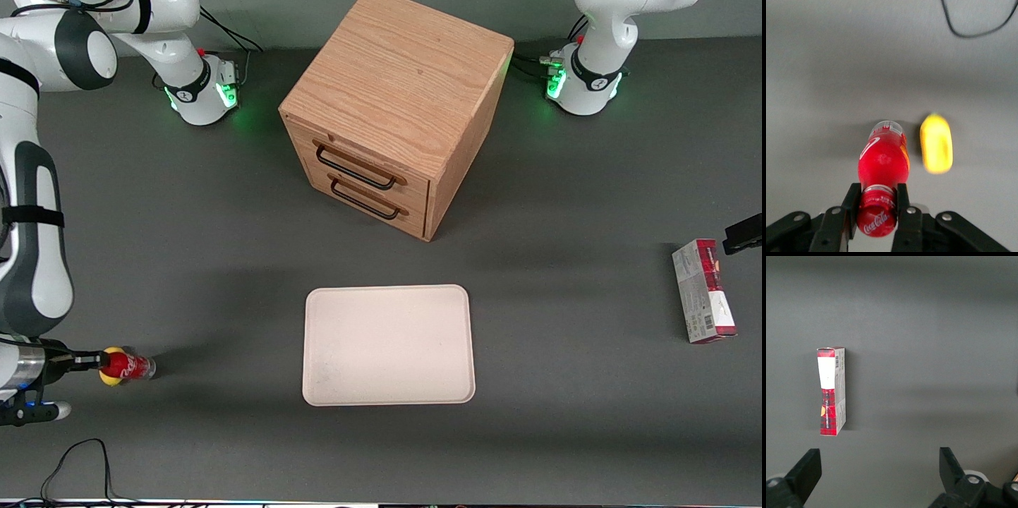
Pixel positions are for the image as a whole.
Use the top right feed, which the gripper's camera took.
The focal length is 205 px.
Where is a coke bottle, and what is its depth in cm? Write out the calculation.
Location: (882, 162)
Endpoints: (858, 178), (907, 179)
Size in pixels = √((907 - 858)² + (179 - 178)²) = 49 px
Real size ≈ 4.3 cm
Depth = focal length × real size / size in pixels = 205 × 4.3 / 49 = 18.0 cm
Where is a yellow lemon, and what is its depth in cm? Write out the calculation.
Location: (937, 144)
Endpoints: (933, 113), (939, 173)
Size in pixels = √((939 - 933)² + (173 - 113)²) = 60 px
Real size ≈ 8.7 cm
Depth = focal length × real size / size in pixels = 205 × 8.7 / 60 = 29.7 cm
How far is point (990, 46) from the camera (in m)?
0.283
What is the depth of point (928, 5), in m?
0.274
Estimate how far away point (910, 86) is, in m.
0.302
